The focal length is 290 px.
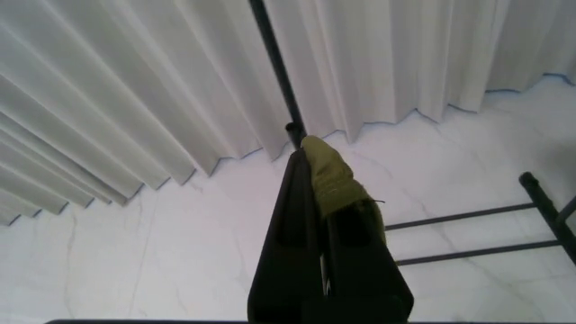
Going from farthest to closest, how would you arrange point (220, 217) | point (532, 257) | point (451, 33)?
point (220, 217) > point (451, 33) > point (532, 257)

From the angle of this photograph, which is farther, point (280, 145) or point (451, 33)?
point (280, 145)

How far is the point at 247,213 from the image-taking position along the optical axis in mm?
1405

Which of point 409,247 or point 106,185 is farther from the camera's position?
point 106,185

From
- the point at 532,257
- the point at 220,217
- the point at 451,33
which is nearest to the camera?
the point at 532,257

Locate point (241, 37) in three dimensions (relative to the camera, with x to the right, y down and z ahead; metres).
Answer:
(-0.175, -0.481, 1.097)

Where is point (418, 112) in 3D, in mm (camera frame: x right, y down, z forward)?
(655, -258, 1460)

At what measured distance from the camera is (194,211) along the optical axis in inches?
59.25

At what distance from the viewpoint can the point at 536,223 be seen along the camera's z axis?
1.028 meters

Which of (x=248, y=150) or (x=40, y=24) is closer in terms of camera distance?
(x=40, y=24)

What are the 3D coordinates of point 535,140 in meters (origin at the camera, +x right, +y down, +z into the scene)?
(1.031, -0.098, 1.204)

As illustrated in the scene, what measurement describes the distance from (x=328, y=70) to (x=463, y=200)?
0.747 meters

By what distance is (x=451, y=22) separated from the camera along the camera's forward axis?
1044 millimetres

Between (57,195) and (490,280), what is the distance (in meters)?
2.137

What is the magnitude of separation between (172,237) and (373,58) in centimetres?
125.9

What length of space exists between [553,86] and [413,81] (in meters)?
0.655

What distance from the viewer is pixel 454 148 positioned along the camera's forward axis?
129.1cm

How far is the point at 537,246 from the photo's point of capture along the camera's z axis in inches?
38.71

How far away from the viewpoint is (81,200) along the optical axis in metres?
1.727

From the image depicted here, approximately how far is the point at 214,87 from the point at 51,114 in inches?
29.46

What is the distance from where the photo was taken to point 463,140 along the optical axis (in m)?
1.300

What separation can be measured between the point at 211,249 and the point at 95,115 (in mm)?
802

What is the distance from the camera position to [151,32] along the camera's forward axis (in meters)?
1.035
